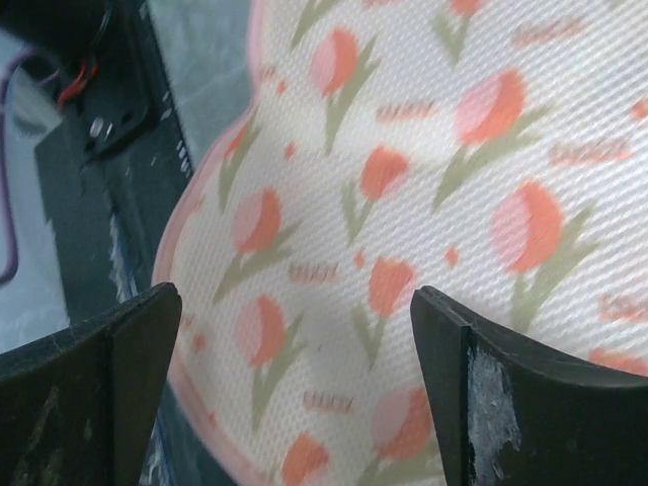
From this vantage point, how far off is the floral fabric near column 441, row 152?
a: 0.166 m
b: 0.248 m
a
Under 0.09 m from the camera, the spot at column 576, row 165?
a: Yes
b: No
b
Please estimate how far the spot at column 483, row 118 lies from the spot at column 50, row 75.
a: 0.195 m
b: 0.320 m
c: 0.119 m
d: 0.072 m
b
